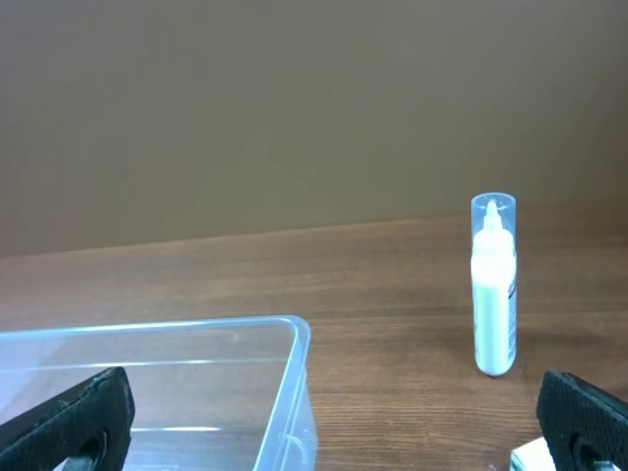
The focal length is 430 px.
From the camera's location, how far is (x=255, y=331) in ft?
0.959

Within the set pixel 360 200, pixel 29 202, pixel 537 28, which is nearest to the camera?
pixel 537 28

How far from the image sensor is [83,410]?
0.079 meters

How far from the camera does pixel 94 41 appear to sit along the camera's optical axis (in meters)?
0.590

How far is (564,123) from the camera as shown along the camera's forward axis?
0.518 m

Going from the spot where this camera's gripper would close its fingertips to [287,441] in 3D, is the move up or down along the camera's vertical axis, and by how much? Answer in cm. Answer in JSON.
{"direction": "down", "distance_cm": 7.2}

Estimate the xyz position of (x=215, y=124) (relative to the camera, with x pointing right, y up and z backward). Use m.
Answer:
(-0.139, 0.157, -0.614)

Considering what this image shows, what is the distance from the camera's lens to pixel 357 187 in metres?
0.617

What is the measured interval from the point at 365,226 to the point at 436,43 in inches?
10.31

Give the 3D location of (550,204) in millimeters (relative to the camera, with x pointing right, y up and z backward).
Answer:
(334, 44, -574)

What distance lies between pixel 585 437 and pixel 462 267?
0.419 m

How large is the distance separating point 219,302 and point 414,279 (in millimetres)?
230

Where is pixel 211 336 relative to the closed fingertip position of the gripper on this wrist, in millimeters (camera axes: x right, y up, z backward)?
(-78, -36, -207)

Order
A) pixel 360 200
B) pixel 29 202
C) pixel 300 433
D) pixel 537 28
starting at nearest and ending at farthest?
pixel 300 433, pixel 537 28, pixel 360 200, pixel 29 202

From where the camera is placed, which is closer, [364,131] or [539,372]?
[539,372]

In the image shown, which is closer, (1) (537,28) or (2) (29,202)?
(1) (537,28)

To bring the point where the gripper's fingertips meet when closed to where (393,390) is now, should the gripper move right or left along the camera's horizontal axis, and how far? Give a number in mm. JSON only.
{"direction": "right", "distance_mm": 56}

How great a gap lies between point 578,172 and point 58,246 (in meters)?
0.846

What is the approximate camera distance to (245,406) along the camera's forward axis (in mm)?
327

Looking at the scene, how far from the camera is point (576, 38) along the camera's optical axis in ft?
1.546

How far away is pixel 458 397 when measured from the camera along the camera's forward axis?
316 mm

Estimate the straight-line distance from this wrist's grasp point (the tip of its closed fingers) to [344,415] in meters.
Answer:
0.252

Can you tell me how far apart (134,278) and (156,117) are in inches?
9.16

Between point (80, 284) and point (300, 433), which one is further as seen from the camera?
point (80, 284)

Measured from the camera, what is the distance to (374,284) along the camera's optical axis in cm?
48.3

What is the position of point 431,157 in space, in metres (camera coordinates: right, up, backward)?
(0.162, 0.107, -0.575)

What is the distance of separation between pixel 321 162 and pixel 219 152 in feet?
0.497
